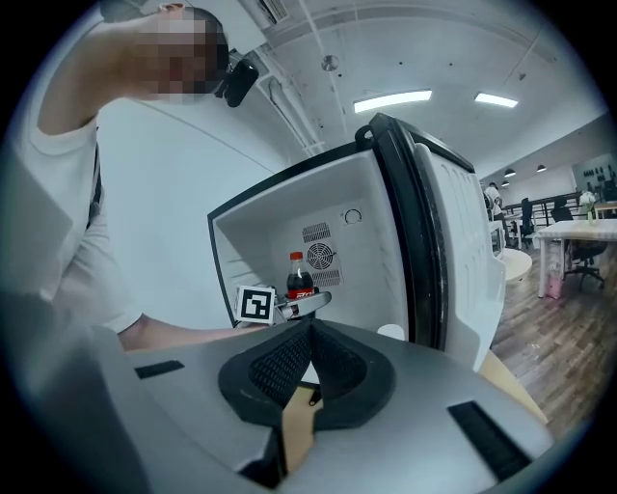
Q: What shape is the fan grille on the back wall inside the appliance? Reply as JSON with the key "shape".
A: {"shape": "round"}
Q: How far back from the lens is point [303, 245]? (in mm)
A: 462mm
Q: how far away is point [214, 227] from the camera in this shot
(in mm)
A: 323mm
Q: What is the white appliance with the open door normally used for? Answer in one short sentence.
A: It is normally used to keep food and drinks cool.
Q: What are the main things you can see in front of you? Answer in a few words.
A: Open mini fridge, cola bottle, person, tables, chairs, ceiling lights
